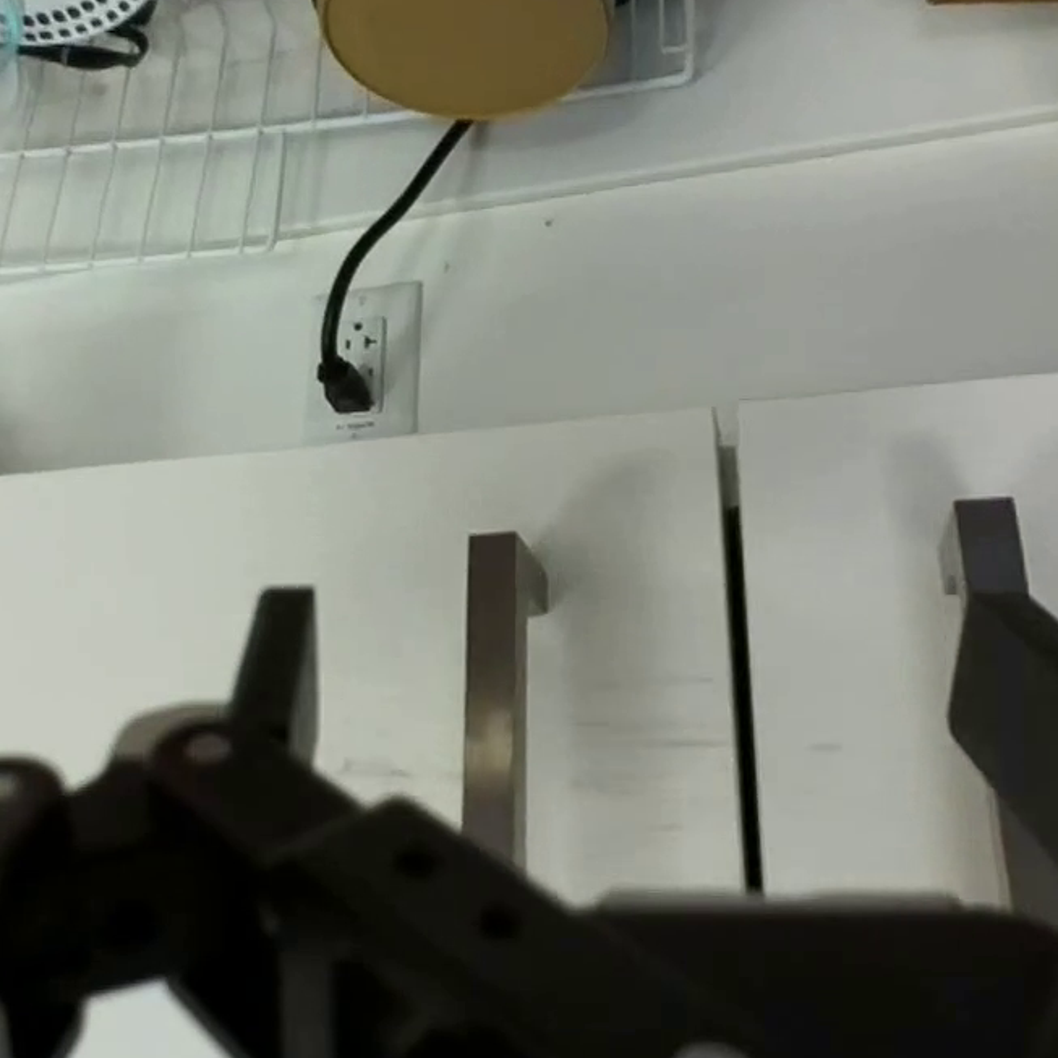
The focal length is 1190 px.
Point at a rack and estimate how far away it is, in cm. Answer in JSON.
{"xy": [80, 145], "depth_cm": 87.2}
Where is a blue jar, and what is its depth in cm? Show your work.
Location: (465, 13)
Edges: (319, 17), (611, 17)
Size in the image = 611 - 319 = 292 px
Real size ~ 15.0 cm
Distance from the camera = focal length * real size / size in the image = 1190 * 15.0 / 292 = 61.1 cm
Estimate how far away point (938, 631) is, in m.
0.28
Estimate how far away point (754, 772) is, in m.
0.29
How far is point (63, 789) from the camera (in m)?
0.11
